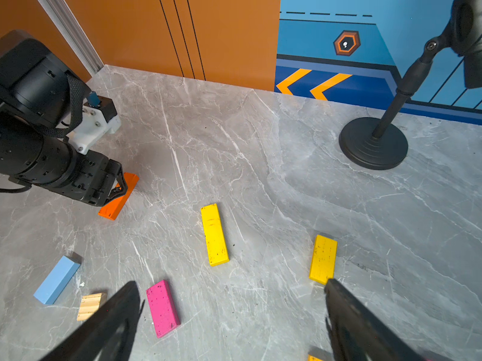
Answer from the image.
Operator check: the short yellow brick near 323,259 left or right of TCP? Tell me briefly.

Right!

Lateral shift needed to align the end effector with the pink brick near 163,308, in cm? Tell me briefly.

9.7 centimeters left or so.

In the direction the gripper is pointing, how far off is the short yellow brick near 323,259, in cm? Tell me briefly.

14.9 centimeters along the approach axis.

Along the approach direction, how far must the gripper still advance to reach the pink brick near 163,308, in cm? Tell me briefly.

11.1 centimeters in the pointing direction.

